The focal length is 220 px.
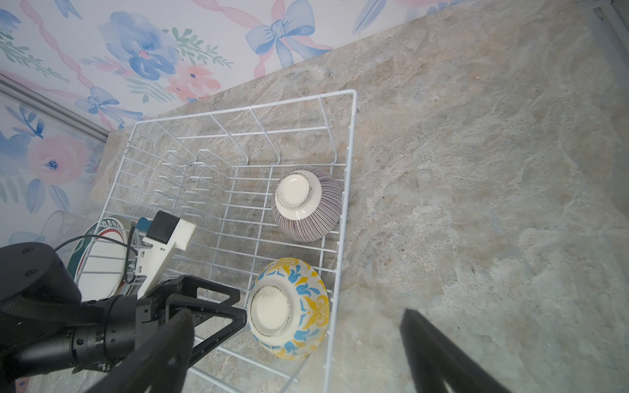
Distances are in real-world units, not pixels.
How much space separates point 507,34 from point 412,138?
7.90 inches

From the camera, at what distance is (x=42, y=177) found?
0.612 metres

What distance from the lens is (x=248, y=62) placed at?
49.9 centimetres

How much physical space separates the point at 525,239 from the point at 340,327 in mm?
245

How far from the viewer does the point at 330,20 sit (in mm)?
416

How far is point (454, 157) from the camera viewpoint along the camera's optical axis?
312mm

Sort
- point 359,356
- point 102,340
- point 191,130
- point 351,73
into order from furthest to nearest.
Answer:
1. point 191,130
2. point 351,73
3. point 359,356
4. point 102,340

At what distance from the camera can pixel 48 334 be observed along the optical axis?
0.189m

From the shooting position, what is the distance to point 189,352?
9.0 cm

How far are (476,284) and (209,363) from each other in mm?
399

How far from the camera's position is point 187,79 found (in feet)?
1.791

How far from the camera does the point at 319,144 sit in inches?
15.99

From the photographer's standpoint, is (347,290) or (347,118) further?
(347,118)

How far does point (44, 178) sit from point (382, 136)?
2.899 feet

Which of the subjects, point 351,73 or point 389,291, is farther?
point 351,73

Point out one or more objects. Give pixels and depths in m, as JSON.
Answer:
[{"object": "yellow-blue bowl", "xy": [289, 306], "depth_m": 0.257}, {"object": "purple-striped bowl", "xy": [306, 204], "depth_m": 0.292}]

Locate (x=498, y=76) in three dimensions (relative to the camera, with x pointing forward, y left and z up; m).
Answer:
(0.322, -0.294, 0.164)

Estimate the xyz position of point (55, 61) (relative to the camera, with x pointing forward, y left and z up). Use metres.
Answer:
(0.511, 0.561, 0.295)
